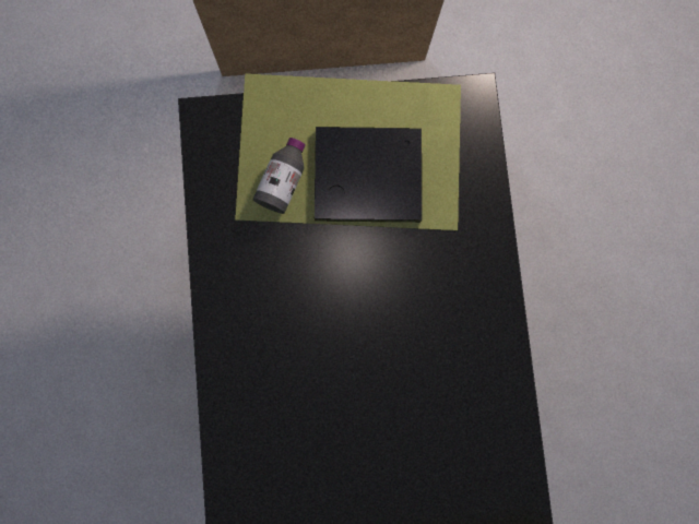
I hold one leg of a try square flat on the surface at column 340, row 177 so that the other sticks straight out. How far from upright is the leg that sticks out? Roughly 0°
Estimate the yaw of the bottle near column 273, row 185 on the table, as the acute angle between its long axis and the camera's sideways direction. Roughly 67°
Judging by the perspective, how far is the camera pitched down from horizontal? Roughly 82°
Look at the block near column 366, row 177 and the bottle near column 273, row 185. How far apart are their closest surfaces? Roughly 1.7 centimetres
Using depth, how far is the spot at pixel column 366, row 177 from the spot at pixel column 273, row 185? Roughly 15.9 centimetres
